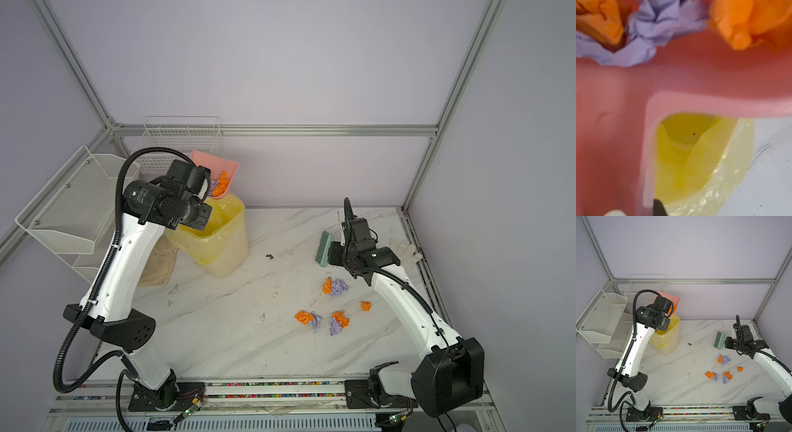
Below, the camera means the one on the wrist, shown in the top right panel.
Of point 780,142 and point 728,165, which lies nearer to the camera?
Point 728,165
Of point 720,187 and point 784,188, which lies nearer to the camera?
Point 720,187
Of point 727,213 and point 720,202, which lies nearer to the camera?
Point 720,202
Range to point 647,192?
7.2 centimeters
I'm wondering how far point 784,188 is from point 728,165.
28.3 centimeters
